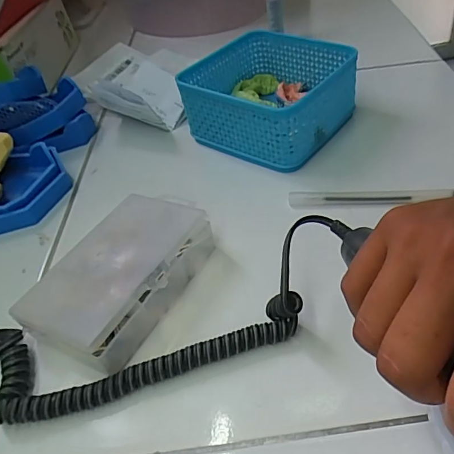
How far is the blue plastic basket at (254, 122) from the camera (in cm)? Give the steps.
Edge pixels: (176, 83), (356, 83)
Physical size ≈ 17.4 cm
Size in pixels = 356 - 176 = 180 px
Focal length ≈ 430 px
Distance from the camera = focal length × physical size / size in pixels = 430 × 17.4 / 180 = 41.6 cm
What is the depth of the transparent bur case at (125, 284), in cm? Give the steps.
Edge pixels: (57, 348), (197, 208)
Physical size ≈ 13.3 cm
Size in pixels = √((197 - 57)² + (348 - 208)²) = 198 px
Distance from the camera = focal length × physical size / size in pixels = 430 × 13.3 / 198 = 28.9 cm
